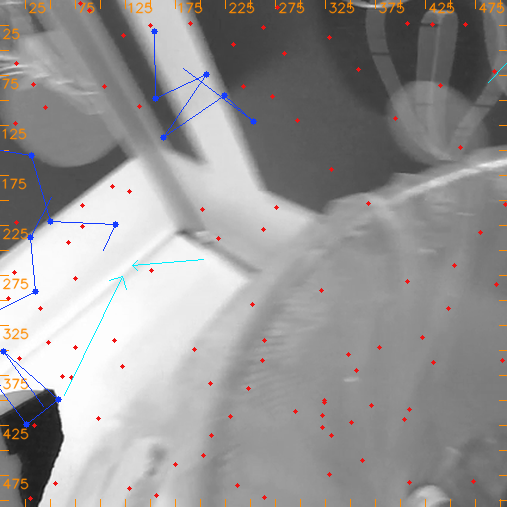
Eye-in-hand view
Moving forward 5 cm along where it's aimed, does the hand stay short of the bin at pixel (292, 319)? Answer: Yes.
